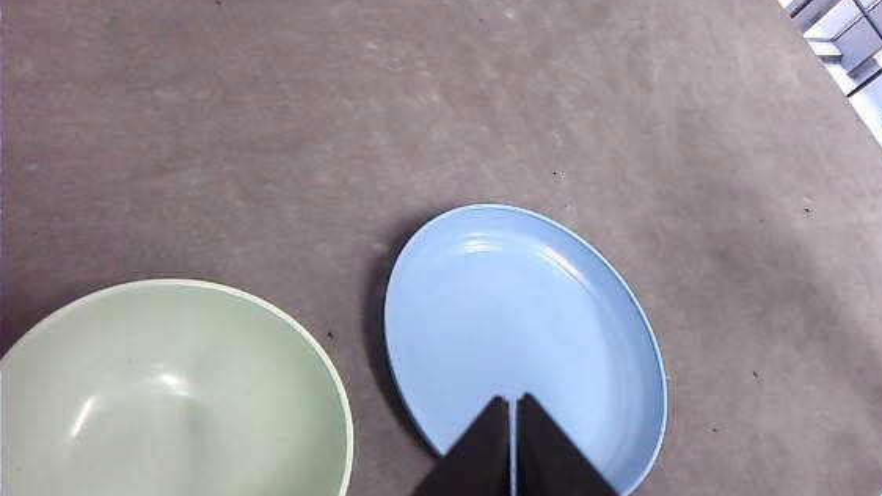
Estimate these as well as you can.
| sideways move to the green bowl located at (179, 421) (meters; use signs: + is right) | -0.155 |
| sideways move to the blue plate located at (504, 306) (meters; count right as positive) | -0.007 |
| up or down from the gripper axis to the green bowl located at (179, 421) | down |
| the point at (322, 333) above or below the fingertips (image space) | above |
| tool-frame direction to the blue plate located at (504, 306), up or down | down |
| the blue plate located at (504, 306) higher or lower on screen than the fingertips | higher |
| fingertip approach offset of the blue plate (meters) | 0.305 |
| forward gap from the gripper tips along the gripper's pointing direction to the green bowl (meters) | 0.175 |
